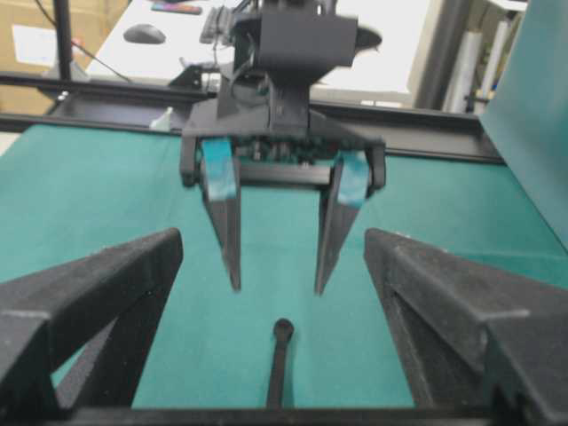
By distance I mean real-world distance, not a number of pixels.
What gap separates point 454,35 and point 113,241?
329.2 cm

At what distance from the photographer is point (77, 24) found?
8.895 feet

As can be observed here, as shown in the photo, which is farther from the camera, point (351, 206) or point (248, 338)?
point (248, 338)

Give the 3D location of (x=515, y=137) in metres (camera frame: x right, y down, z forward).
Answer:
(0.360, -0.131, 0.889)

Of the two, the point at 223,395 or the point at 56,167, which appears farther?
the point at 56,167

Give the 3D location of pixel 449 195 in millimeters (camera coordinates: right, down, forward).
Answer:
(227, -36, 780)

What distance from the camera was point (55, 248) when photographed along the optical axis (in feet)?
1.902

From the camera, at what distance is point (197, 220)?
0.654 m

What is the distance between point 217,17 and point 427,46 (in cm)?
211.8

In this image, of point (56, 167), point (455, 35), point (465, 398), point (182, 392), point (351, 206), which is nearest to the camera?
point (465, 398)

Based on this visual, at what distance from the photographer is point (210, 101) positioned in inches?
36.89

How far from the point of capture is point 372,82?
4.526 ft

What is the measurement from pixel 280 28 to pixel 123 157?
0.527 meters

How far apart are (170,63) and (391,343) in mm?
1047

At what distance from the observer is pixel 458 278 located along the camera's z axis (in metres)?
0.101

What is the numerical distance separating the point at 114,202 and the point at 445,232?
39.5cm

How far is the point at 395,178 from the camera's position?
2.651 feet

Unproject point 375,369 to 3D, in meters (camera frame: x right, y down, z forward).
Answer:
(0.079, 0.123, 0.482)

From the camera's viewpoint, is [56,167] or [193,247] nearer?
[193,247]

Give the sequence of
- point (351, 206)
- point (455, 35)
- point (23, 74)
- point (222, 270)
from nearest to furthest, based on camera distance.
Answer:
point (351, 206) < point (222, 270) < point (23, 74) < point (455, 35)

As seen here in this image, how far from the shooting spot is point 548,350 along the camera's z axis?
0.246 ft

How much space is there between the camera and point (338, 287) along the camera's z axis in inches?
22.58

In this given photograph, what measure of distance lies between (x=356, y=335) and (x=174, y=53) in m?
1.121
